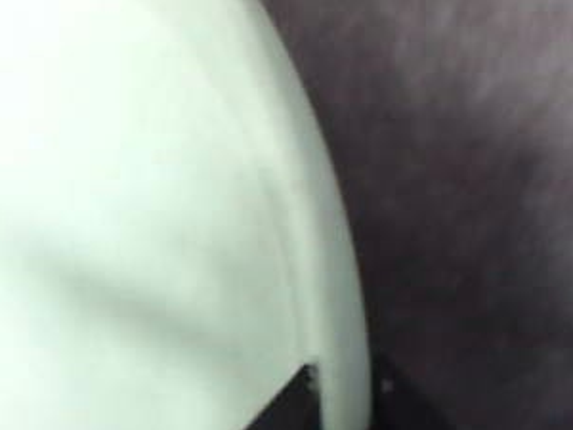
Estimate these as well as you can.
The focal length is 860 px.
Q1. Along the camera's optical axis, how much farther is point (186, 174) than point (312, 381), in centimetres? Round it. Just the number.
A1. 5

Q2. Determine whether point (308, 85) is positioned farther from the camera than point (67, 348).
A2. no

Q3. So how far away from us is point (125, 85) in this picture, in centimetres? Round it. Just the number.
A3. 18

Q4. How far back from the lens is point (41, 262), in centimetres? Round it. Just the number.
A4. 20

